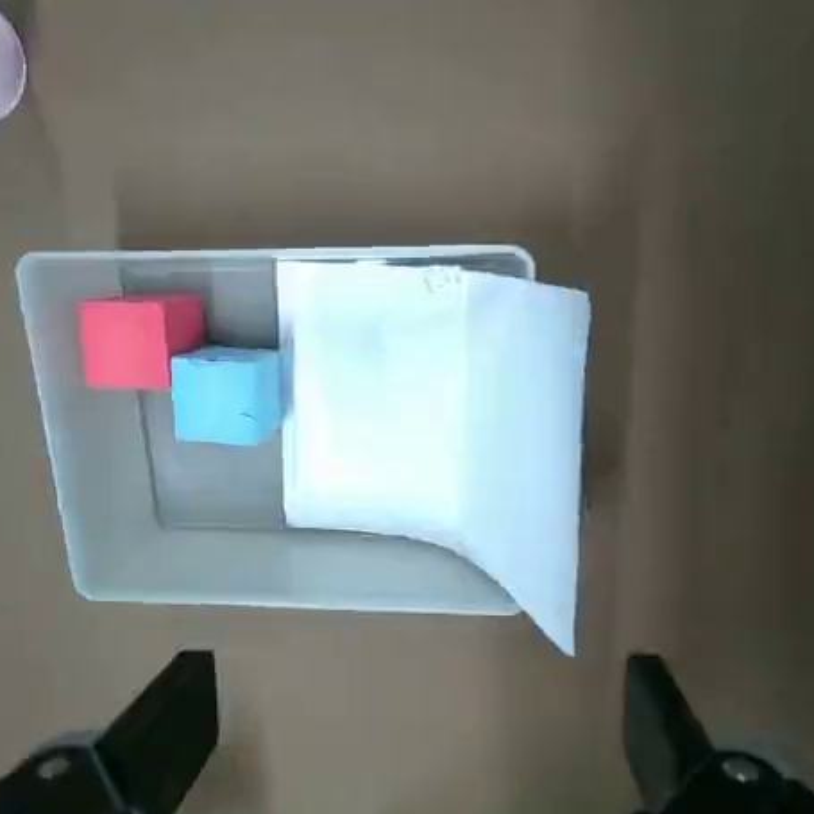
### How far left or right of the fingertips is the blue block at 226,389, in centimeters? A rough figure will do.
It's 16 centimeters left.

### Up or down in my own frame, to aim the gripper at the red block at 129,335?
It's up.

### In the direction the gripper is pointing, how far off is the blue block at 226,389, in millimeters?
333 millimeters along the approach axis.

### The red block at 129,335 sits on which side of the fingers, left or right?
Pretty sure it's left.

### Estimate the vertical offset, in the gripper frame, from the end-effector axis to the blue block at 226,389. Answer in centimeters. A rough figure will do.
Move the gripper 4 centimeters up.

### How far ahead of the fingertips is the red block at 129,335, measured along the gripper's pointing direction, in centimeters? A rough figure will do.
33 centimeters along the approach axis.

